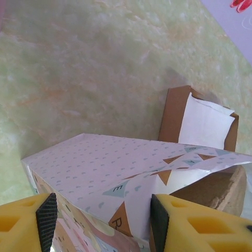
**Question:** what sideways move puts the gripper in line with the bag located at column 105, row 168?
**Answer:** right by 0.1 in

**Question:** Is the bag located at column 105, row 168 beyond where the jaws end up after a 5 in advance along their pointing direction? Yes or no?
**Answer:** no

